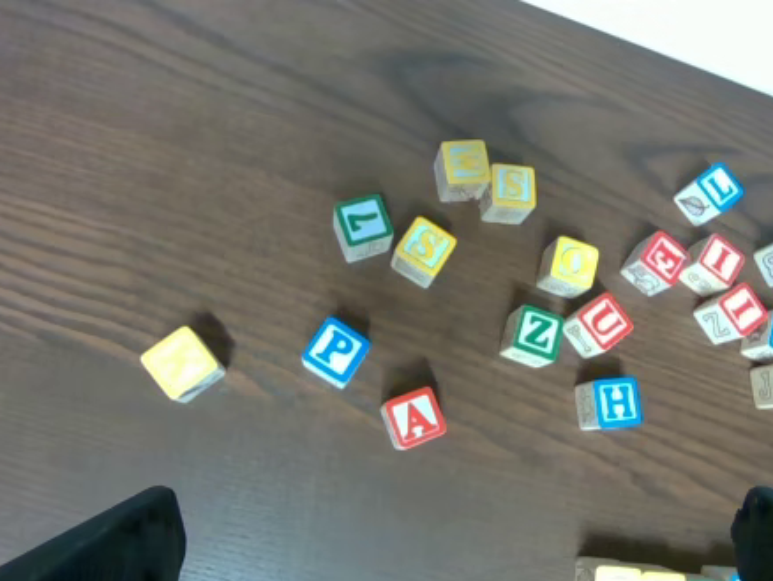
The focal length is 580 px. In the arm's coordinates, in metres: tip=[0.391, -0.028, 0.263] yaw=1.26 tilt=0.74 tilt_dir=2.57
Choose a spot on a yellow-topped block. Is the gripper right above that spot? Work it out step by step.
Yellow-topped block: at (180, 362)
Where the gripper would land: (348, 481)
Error right in the picture ≈ -0.097 m
Error up in the picture ≈ 0.063 m
Picture right, in the arm's axes = (cos(yaw), sin(yaw)) = (cos(1.26), sin(1.26)) = (0.306, 0.952)
Picture up, in the arm's axes = (-sin(yaw), cos(yaw)) = (-0.952, 0.306)
Move = error right * picture right + error up * picture up = -0.097 * (0.306, 0.952) + 0.063 * (-0.952, 0.306) = (-0.090, -0.073) m
New position = tip + move = (0.391, -0.028) + (-0.090, -0.073) = (0.301, -0.101) m
Distance to move = sqrt((-0.090)^2 + (-0.073)^2) = 0.116 m
Lined up (within 0.02 m)? 0.116 >= 0.02, so no
